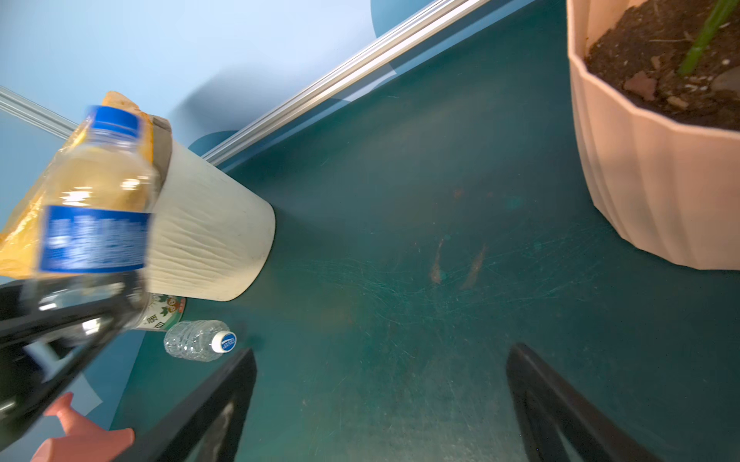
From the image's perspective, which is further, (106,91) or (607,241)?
(106,91)

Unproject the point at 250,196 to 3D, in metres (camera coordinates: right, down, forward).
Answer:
(-0.237, -0.041, 0.517)

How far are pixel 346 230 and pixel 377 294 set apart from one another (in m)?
0.118

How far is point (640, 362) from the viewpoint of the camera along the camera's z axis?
0.203 meters

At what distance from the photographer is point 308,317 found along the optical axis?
15.66 inches

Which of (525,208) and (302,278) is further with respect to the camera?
(302,278)

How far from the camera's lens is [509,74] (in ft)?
1.227

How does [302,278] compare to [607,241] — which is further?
[302,278]

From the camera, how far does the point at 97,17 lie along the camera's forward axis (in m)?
0.452

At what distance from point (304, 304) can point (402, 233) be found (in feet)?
0.624

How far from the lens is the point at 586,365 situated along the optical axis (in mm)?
218

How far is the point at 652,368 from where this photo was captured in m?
0.198

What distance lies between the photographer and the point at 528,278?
264mm

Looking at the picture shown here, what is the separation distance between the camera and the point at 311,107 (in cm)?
56.5

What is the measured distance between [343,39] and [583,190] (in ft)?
1.402

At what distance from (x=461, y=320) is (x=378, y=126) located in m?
0.344

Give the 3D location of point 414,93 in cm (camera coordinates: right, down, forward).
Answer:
(8.0, -21.1, 46.9)
